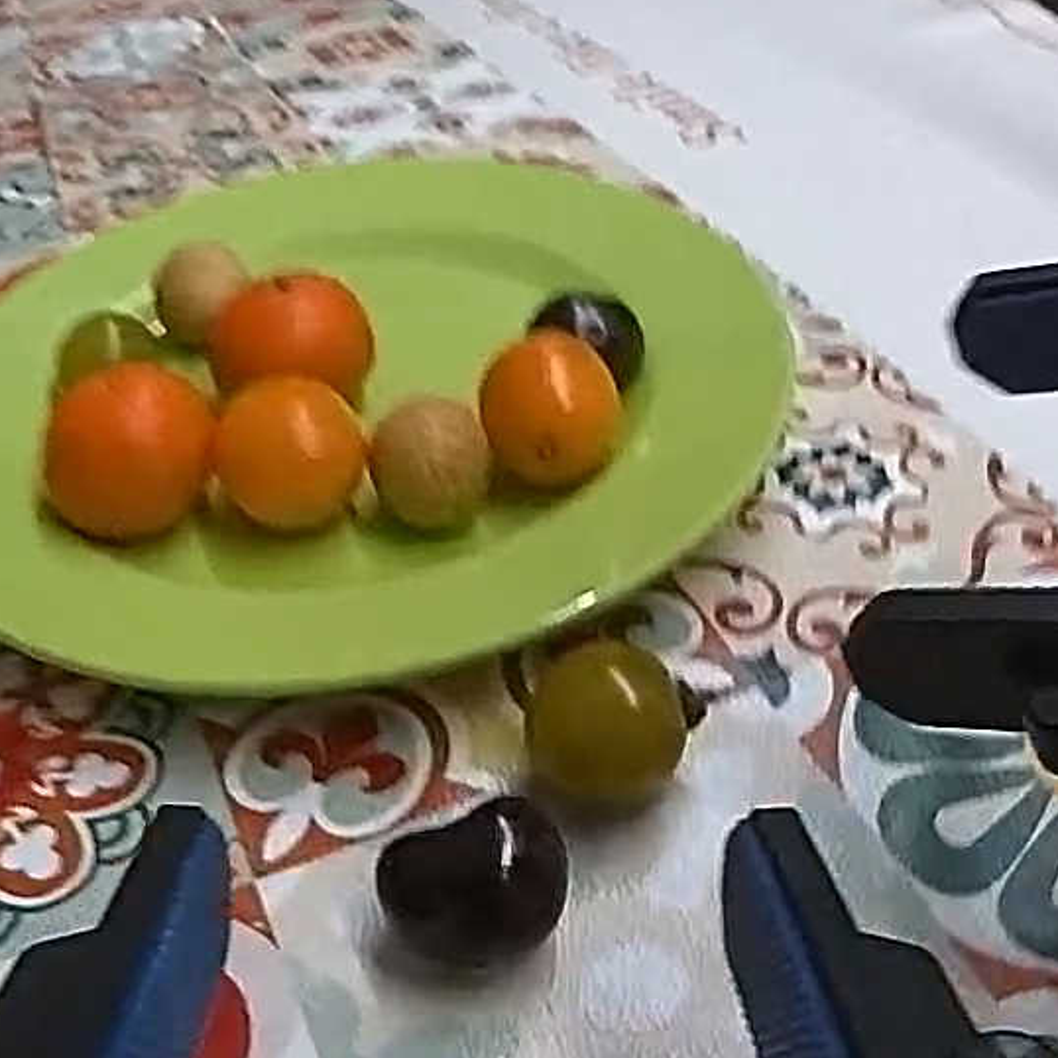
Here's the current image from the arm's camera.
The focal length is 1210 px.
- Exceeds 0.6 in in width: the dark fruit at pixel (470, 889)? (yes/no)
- yes
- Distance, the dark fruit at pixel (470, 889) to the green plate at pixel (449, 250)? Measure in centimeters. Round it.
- Roughly 22 cm in a straight line.
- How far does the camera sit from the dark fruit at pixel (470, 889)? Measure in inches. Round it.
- The camera is 7 in from the dark fruit at pixel (470, 889).
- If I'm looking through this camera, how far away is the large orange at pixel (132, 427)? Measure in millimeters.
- I'd say 246 mm.
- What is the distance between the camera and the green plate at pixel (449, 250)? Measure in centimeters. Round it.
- The camera is 35 cm from the green plate at pixel (449, 250).
